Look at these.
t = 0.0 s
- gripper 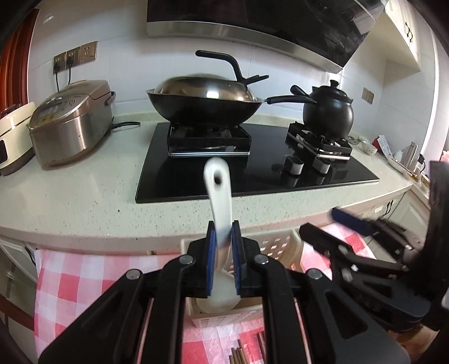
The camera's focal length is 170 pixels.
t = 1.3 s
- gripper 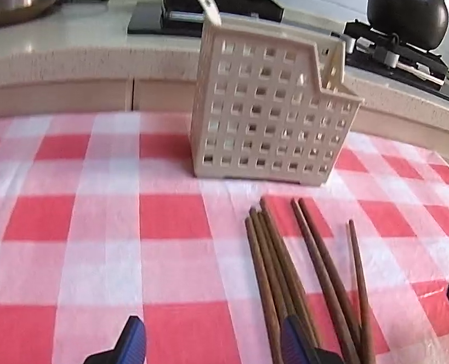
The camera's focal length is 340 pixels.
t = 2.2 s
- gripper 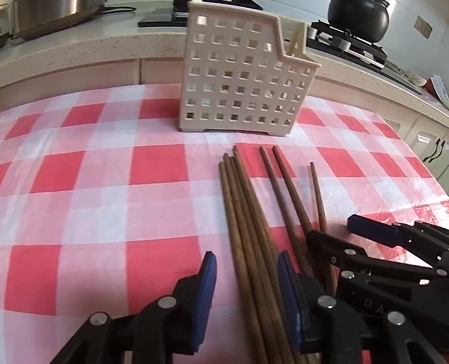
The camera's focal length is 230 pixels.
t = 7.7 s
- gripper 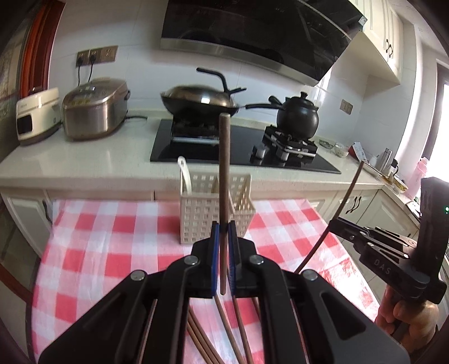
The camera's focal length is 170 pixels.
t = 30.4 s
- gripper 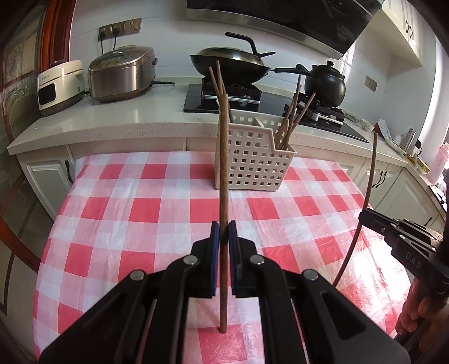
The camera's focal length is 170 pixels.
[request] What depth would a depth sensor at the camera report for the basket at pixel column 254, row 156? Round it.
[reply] 0.31 m
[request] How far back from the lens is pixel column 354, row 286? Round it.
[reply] 0.21 m
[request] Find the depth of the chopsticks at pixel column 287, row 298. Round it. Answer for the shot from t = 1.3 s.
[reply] 0.22 m
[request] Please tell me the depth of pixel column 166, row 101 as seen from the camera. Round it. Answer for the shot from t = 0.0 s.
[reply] 0.31 m
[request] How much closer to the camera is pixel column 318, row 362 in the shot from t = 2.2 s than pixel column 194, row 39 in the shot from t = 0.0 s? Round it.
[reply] 0.40 m
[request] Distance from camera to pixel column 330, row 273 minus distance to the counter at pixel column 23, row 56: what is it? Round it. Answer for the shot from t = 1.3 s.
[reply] -0.07 m
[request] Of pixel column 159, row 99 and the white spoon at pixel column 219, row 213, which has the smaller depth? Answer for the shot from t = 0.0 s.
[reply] The white spoon at pixel column 219, row 213
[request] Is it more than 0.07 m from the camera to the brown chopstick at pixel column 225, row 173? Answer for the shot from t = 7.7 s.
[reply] Yes
